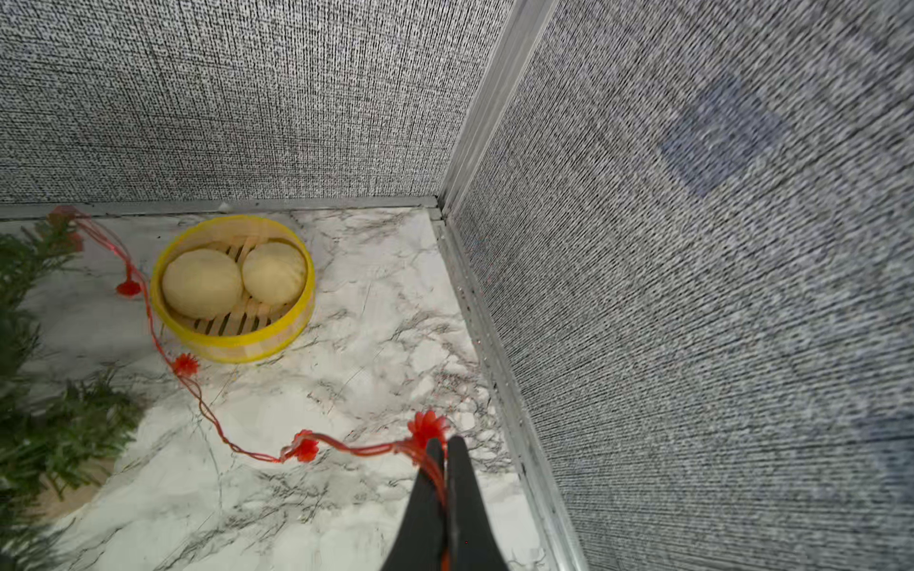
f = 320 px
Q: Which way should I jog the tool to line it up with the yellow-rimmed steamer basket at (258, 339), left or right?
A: Left, no doubt.
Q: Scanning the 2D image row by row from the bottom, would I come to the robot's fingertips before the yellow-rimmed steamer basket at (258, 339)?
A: Yes.
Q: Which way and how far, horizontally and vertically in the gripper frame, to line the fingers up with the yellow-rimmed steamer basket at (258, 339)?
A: Move 20.5 cm left and 12.3 cm down.
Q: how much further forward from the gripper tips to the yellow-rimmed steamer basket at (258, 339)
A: 21.7 cm in the pointing direction.
